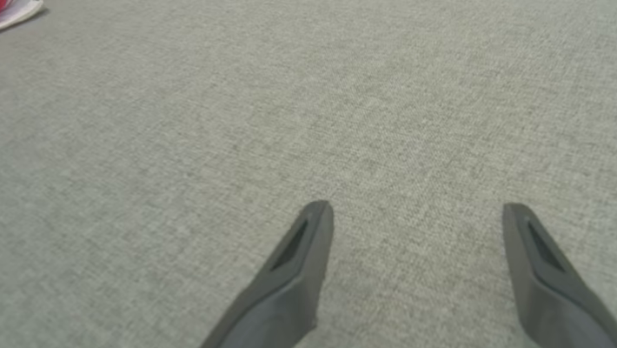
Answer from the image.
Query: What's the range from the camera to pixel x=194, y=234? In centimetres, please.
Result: Pixel x=194, y=234 sits about 13.6cm away.
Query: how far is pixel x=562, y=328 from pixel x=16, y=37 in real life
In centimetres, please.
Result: Best guess: 35.3cm.
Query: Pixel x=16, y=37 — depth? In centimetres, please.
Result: I'd estimate 31.2cm.
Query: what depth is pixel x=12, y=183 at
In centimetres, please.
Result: It's 18.3cm away.
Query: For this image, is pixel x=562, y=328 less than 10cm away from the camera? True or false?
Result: true
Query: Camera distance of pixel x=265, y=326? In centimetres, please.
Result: Around 7.5cm.
